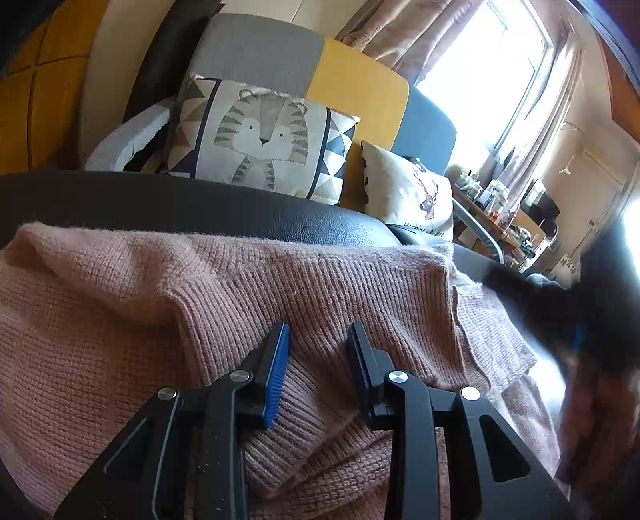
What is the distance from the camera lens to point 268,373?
0.261ft

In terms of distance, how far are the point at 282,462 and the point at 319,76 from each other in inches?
34.23

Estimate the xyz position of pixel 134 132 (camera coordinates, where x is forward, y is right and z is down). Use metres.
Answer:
(0.306, -0.328, -0.243)

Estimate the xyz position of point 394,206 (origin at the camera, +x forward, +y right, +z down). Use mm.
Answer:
(768, 262, -199)

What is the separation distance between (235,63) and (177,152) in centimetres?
32.8

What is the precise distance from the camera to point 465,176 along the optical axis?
1.32 metres

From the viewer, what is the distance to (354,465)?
8.2cm

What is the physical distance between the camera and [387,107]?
0.74 m

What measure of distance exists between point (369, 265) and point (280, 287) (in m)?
0.07

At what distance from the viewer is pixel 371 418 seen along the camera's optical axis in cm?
6.5

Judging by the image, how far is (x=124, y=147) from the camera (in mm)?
267

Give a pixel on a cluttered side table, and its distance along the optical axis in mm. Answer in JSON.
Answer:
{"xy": [496, 216], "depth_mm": 1208}

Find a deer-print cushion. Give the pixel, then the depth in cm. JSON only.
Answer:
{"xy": [416, 192], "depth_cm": 79.7}

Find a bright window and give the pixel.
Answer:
(480, 72)

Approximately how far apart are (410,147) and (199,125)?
0.80 m

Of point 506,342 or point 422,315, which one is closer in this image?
point 422,315

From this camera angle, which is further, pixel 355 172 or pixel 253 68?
pixel 355 172

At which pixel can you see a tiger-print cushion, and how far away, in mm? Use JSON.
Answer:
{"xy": [260, 140], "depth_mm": 564}

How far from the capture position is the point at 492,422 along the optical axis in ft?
0.16

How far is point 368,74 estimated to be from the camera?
66.0 centimetres

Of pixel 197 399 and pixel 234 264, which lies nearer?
pixel 197 399
